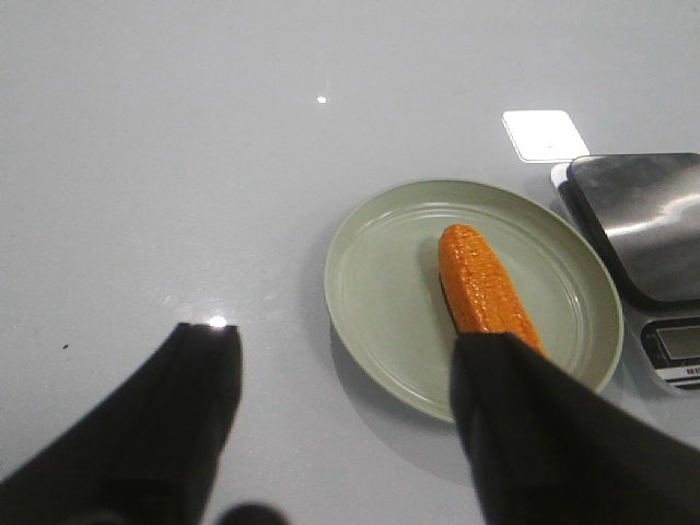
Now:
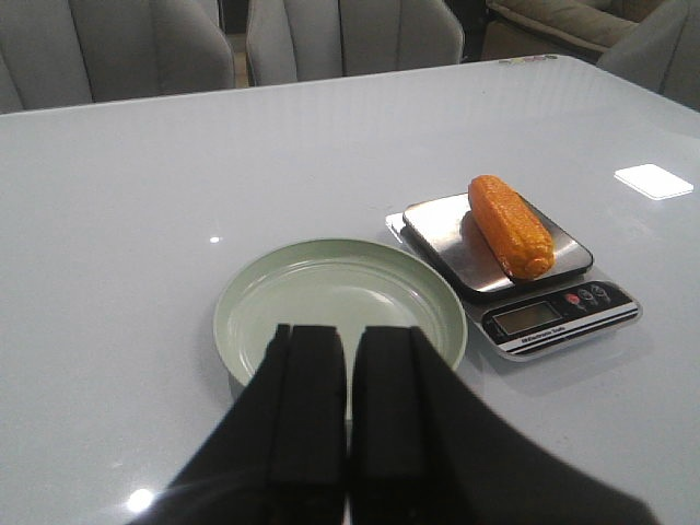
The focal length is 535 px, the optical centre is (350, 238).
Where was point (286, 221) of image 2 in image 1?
[420, 141]
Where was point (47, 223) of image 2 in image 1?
[168, 93]
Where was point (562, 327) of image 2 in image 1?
out of view
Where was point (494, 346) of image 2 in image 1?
[651, 369]
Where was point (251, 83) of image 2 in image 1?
out of view
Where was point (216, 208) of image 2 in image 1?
[344, 109]
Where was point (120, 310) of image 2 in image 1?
[230, 215]
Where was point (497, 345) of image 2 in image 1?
[654, 369]
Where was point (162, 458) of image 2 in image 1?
[251, 402]
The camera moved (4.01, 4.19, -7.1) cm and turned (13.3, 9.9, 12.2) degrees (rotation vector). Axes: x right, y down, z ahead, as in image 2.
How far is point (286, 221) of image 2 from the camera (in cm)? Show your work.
Match in image 1: (420, 141)
Lens distortion: small
With the camera's turn undone = (420, 141) rotated by (-13.3, -9.9, -12.2) degrees = (319, 263)
Shift in y = 263 - 221 = 42 px
Pixels from centre = 263 - 238 = 25 px
Depth = (focal length * move down - pixels from centre * move ahead) / shift = (535 * 4.19 - 25 * (-7.1)) / 42 = (2241.65 - (-177.5)) / 42 = 2419.15 / 42 = 57.6 cm
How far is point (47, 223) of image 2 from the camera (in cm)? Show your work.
Match in image 1: (168, 93)
Lens distortion: small
With the camera's turn undone = (168, 93) rotated by (-13.3, -9.9, -12.2) degrees = (49, 267)
Shift in y = 267 - 223 = 44 px
Pixels from centre = 267 - 238 = 29 px
Depth = (focal length * move down - pixels from centre * move ahead) / shift = (535 * 4.19 - 29 * (-7.1)) / 44 = (2241.65 - (-205.9)) / 44 = 2447.55 / 44 = 55.6 cm
